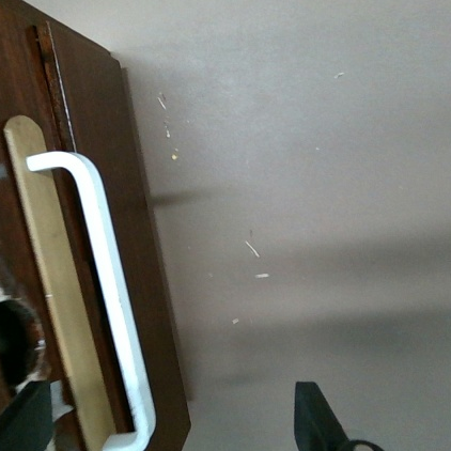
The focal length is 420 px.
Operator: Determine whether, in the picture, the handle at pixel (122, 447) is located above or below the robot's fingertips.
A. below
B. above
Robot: A
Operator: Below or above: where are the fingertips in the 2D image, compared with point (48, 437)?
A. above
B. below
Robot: A
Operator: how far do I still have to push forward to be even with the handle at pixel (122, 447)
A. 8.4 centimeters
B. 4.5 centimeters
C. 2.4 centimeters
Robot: B
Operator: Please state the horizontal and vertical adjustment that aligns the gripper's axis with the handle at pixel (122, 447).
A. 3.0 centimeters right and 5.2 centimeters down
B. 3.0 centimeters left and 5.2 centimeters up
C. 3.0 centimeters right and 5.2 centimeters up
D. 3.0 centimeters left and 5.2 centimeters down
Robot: D
